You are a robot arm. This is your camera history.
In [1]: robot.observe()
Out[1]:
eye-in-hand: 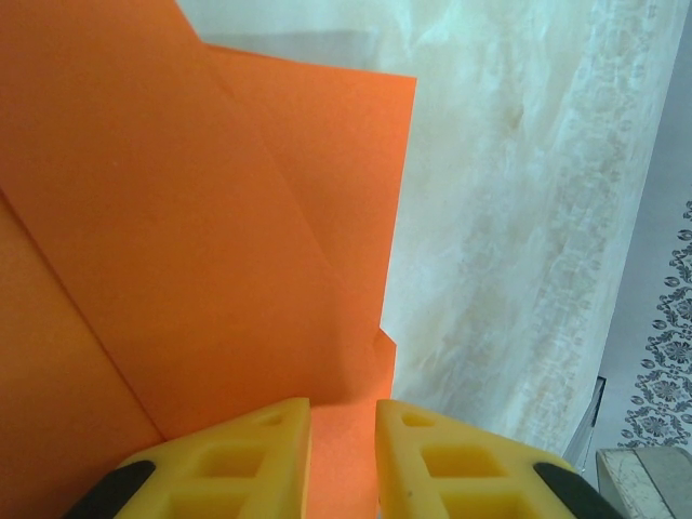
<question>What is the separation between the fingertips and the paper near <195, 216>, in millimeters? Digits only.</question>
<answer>55</answer>
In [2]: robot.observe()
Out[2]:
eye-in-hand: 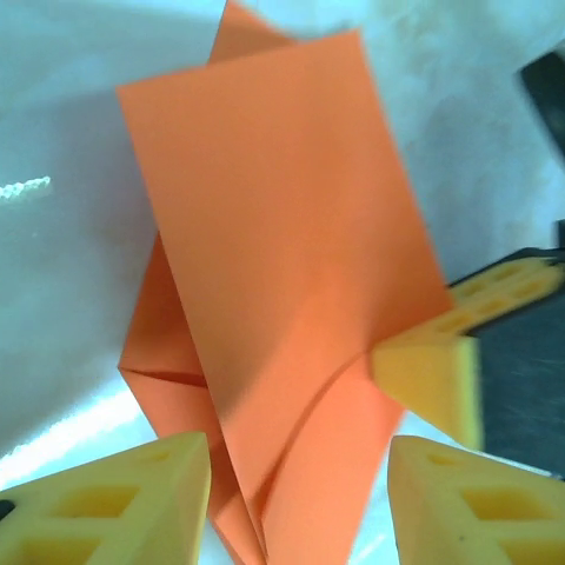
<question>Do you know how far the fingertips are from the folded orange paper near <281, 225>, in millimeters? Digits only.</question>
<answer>61</answer>
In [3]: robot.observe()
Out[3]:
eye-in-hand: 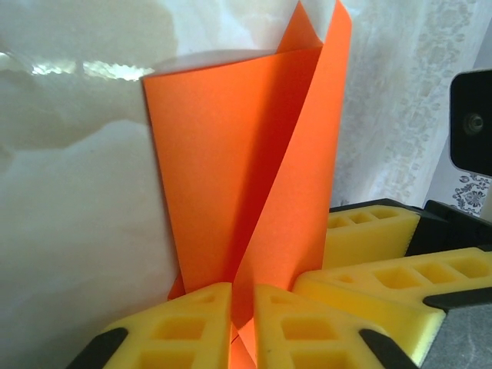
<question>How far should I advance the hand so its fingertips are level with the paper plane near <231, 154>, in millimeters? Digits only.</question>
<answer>8</answer>
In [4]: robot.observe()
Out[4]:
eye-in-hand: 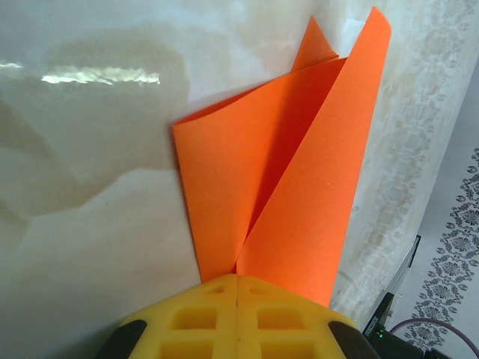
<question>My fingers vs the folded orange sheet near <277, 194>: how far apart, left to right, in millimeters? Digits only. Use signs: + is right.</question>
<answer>13</answer>
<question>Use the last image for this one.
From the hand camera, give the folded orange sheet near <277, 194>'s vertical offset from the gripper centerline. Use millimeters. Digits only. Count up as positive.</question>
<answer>26</answer>
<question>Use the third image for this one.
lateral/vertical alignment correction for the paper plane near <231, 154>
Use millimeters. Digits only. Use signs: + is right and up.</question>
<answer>-4, 44</answer>
